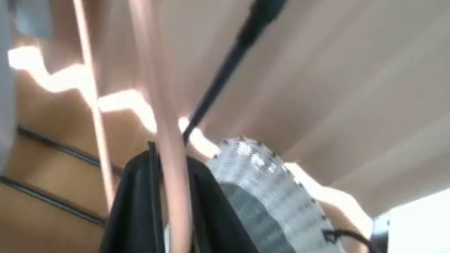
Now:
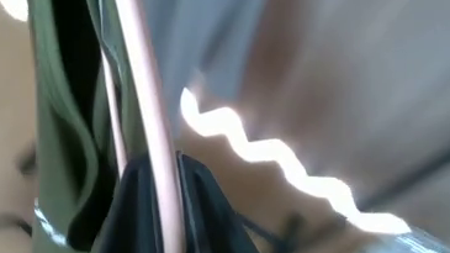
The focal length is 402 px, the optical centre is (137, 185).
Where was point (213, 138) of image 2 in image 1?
[65, 93]
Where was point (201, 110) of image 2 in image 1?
[50, 69]
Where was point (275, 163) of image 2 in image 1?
[132, 108]
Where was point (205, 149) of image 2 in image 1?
[60, 107]
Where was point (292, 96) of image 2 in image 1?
[129, 37]
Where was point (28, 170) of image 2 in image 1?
out of view
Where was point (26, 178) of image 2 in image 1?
out of view
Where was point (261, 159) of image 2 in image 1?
[119, 107]
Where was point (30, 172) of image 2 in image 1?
out of view
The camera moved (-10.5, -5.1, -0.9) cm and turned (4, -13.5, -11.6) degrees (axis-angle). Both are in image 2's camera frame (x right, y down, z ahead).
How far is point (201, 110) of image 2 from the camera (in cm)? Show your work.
Match in image 1: (50, 69)
Lens distortion: small
With the camera's turn undone = (50, 69) rotated by (-4, 13.5, 11.6) degrees = (167, 95)
Parallax in x = 167 - 201 = -34 px
Pixels from centre = 167 - 137 = 30 px
Depth = (focal length * move right - pixels from centre * move ahead) / parallax = (402 * (-10.5) - 30 * (-0.9)) / (-34) = (-4221 - (-27)) / (-34) = -4194 / (-34) = 123.4 cm
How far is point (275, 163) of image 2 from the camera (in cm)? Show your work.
Match in image 1: (132, 108)
Lens distortion: small
With the camera's turn undone = (132, 108) rotated by (-4, 13.5, 11.6) degrees = (240, 145)
Parallax in x = 240 - 275 = -35 px
Pixels from centre = 240 - 137 = 103 px
Depth = (focal length * move right - pixels from centre * move ahead) / parallax = (402 * (-10.5) - 103 * (-0.9)) / (-35) = (-4221 - (-92.7)) / (-35) = -4128.3 / (-35) = 118.0 cm
